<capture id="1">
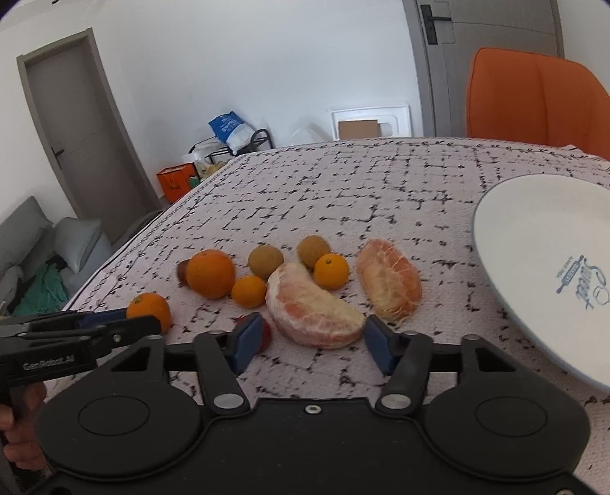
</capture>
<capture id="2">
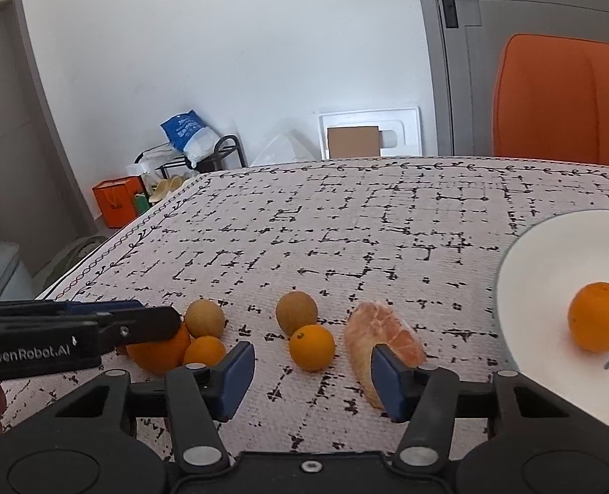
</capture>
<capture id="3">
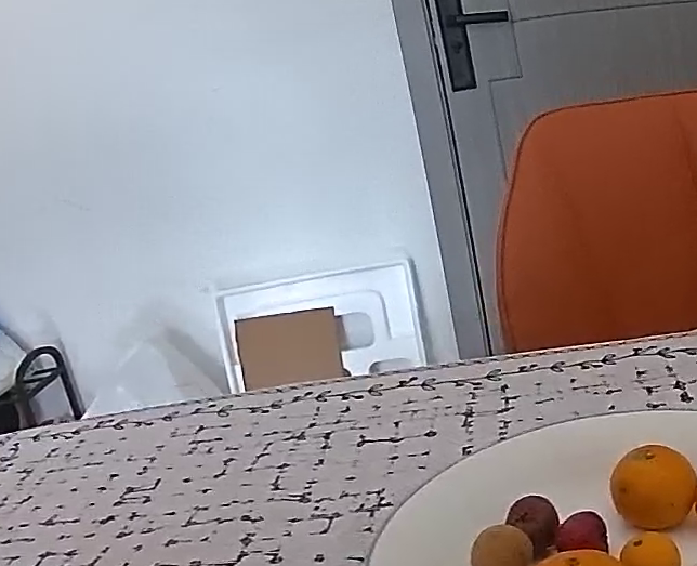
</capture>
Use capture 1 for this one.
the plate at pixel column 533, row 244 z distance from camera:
16.9 cm
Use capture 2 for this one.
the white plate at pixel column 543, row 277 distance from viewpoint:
18.1 cm
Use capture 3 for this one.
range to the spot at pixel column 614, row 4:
158.7 cm
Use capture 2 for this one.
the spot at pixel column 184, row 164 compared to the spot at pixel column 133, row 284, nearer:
the spot at pixel column 133, row 284
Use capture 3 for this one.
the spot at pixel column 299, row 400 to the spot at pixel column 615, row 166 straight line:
42.2 cm
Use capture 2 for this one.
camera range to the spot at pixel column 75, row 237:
243.1 cm
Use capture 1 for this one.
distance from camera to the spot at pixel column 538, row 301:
13.7 cm
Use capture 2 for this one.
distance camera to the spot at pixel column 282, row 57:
157.3 cm
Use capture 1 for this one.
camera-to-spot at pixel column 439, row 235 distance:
21.3 cm
